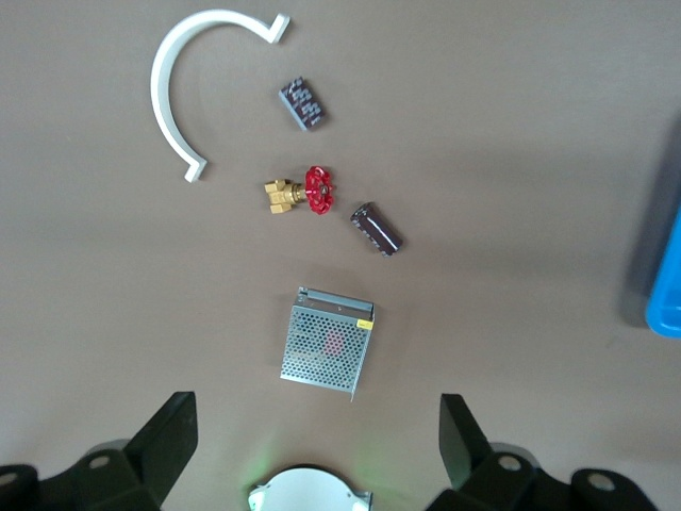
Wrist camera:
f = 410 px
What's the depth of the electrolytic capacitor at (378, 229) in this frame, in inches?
18.4 inches
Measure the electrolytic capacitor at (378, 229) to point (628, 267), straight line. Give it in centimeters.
30.1 centimeters
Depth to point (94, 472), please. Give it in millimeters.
100 millimeters
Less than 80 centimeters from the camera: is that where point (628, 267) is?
Yes
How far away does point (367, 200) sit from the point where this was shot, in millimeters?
478 millimeters
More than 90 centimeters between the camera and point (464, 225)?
No
